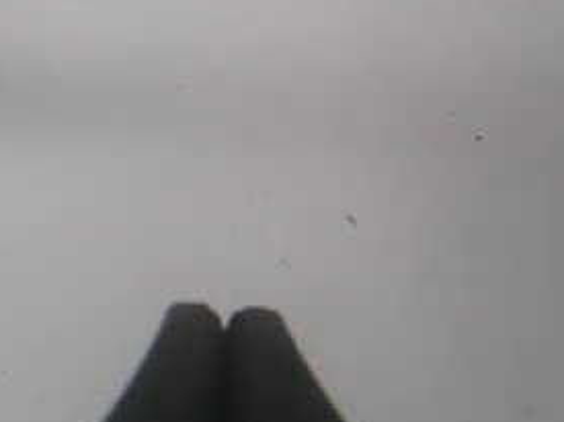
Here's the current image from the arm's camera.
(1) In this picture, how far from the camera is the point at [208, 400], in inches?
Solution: Roughly 3.7 in from the viewpoint.
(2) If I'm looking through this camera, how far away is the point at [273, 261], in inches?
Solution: Approximately 14.0 in.
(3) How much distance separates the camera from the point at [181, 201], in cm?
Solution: The point at [181, 201] sits about 37.6 cm away.
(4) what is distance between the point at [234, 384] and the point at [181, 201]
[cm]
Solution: About 28.0 cm.
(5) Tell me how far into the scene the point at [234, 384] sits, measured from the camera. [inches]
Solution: About 3.9 in from the camera.
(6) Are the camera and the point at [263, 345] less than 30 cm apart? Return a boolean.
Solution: True
